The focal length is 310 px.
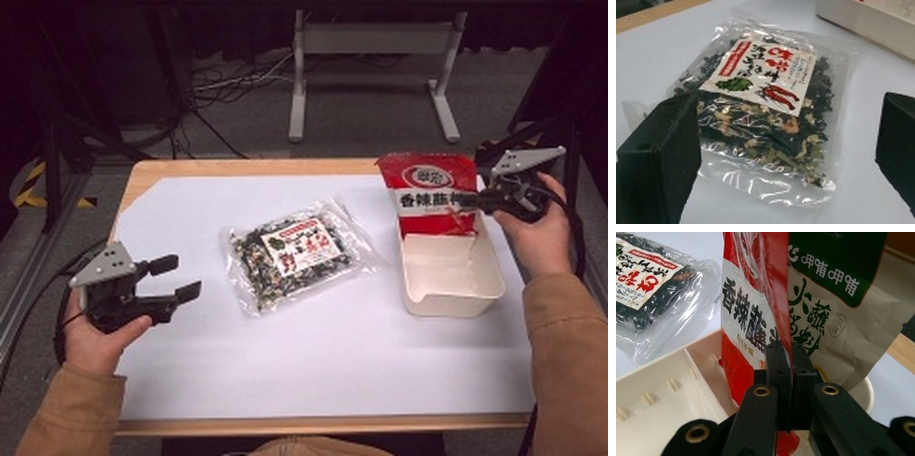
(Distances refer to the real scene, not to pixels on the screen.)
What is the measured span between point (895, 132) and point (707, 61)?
284 millimetres

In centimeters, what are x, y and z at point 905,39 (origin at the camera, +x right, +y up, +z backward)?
(18.1, 9.3, -40.7)

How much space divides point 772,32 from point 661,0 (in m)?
1.67

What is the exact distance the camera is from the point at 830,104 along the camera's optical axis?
1.051 feet

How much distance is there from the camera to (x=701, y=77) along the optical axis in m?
0.33

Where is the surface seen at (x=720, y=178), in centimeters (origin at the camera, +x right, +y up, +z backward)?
(-3.6, -5.4, -25.4)

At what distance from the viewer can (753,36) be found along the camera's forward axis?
40.3 centimetres

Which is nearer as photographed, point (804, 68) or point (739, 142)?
point (739, 142)

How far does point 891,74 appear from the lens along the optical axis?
0.40 meters

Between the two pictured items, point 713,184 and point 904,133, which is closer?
point 904,133

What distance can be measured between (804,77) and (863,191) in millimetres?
139

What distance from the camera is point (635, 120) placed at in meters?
0.26

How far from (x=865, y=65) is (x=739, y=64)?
16.7cm

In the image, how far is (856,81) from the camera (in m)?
0.38

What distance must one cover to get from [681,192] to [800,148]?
7.59 inches

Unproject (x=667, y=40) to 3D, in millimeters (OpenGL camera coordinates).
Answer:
(-128, 92, -417)

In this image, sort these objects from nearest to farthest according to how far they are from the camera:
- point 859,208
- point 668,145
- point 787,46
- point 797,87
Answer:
point 668,145 < point 859,208 < point 797,87 < point 787,46

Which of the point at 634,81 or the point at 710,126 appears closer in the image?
the point at 710,126

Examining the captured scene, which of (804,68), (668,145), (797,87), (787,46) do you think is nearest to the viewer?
(668,145)

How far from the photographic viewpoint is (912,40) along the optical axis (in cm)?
40.0

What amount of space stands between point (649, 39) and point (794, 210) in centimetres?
29.8

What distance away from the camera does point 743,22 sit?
0.45 metres

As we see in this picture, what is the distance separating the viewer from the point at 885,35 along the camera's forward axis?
0.43m
